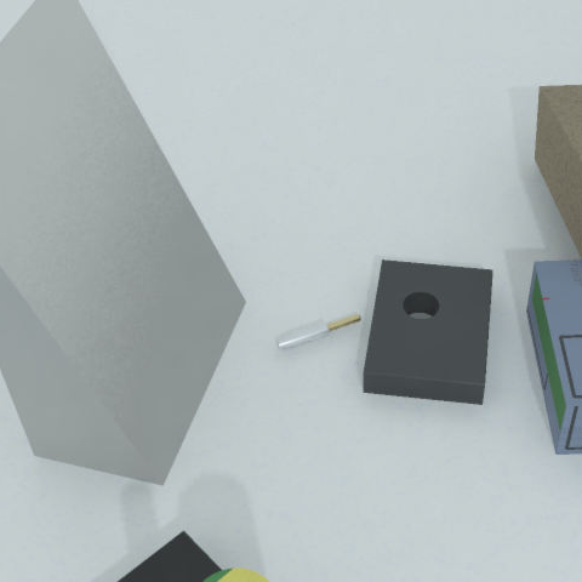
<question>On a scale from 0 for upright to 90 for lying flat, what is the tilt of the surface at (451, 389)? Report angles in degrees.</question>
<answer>0</answer>
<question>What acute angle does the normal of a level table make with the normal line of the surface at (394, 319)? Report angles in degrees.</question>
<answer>0</answer>
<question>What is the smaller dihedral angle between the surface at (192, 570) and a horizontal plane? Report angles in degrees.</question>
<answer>0</answer>
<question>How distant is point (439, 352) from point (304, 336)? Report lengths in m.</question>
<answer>0.07</answer>
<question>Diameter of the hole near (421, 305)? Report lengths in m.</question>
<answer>0.02</answer>
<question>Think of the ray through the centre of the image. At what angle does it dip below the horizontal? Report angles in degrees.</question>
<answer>47</answer>
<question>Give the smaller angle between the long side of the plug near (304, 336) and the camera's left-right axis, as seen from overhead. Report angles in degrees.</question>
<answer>22</answer>
